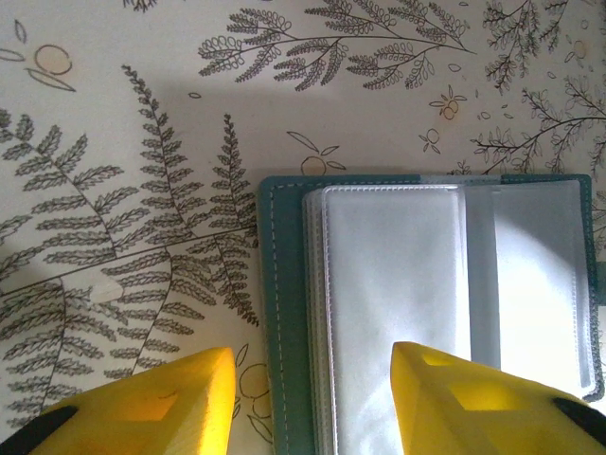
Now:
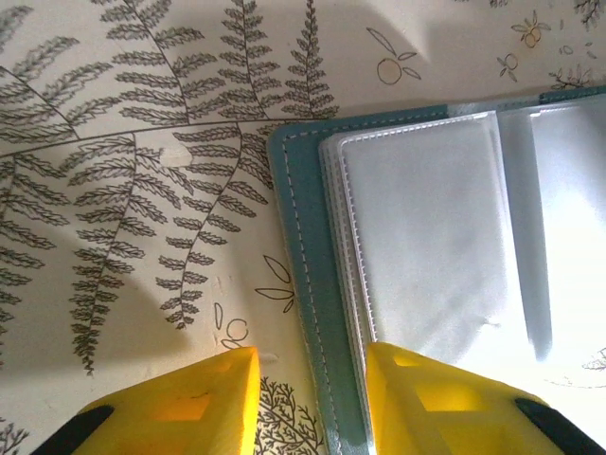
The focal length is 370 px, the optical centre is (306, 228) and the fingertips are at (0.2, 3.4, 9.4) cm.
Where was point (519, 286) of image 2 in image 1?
[469, 343]
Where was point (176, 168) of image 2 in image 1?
[108, 302]
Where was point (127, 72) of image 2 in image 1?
[48, 220]
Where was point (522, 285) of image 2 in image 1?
[472, 342]
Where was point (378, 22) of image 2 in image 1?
[297, 124]
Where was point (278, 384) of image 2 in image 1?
out of view
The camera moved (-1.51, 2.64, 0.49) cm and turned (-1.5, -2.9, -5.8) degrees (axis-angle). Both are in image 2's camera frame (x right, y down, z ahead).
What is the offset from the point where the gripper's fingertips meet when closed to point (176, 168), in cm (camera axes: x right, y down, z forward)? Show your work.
Same point in image 1: (108, 302)
Lens distortion: small
With the camera's turn undone = (108, 302) rotated by (1.5, 2.9, 5.8) degrees = (126, 271)
Shift in y = 271 − 168 = 103 px
Pixels from centre = 271 − 228 = 43 px
Depth = (focal length × move down − pixels from centre × move ahead) / shift = (370 × 2.64 − 43 × 0.49) / 103 = (976.8 − 21.07) / 103 = 955.73 / 103 = 9.3 cm
Right of the camera = (x − centre x) × depth / focal length = (176 − 306) × 9.3 / 370 = -3.3 cm
Down from the camera = (y − centre y) × depth / focal length = (168 − 228) × 9.3 / 370 = -1.5 cm
Offset = (right, down, depth) − fingertips = (-3.3, -1.5, 9.3) − (0.2, 3.4, 9.4) = (-3.5, -4.9, -0.1) cm
Between the fingers? no
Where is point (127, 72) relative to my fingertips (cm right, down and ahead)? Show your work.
Same point in image 1: (48, 220)
Lens distortion: small
With the camera's turn undone = (48, 220) rotated by (1.5, 2.9, 5.8) degrees = (77, 186)
Shift in y = 186 − 72 = 114 px
Pixels from centre = 186 − 228 = -42 px
Depth = (focal length × move down − pixels from centre × move ahead) / shift = (370 × 2.64 − (-42) × 0.49) / 114 = (976.8 − (-20.58)) / 114 = 997.38 / 114 = 8.7 cm
Right of the camera = (x − centre x) × depth / focal length = (127 − 306) × 8.7 / 370 = -4.2 cm
Down from the camera = (y − centre y) × depth / focal length = (72 − 228) × 8.7 / 370 = -3.7 cm
Offset = (right, down, depth) − fingertips = (-4.2, -3.7, 8.7) − (0.2, 3.4, 9.4) = (-4.4, -7.1, -0.7) cm
Between the fingers? no
